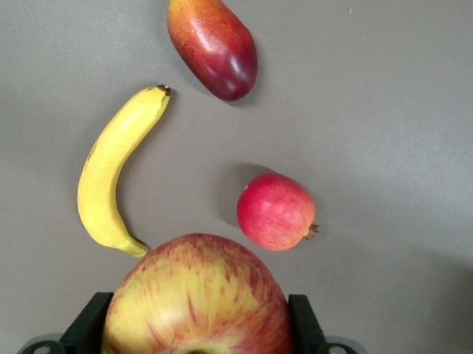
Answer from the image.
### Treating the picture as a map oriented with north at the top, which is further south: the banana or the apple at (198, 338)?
The apple.

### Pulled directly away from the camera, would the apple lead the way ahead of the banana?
No.

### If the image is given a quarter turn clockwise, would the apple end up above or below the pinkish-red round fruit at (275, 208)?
Above.

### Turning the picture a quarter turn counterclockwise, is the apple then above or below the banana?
Above.

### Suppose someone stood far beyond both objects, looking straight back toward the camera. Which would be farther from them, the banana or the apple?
The apple.

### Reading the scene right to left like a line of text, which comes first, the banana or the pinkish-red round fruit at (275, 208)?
The pinkish-red round fruit.

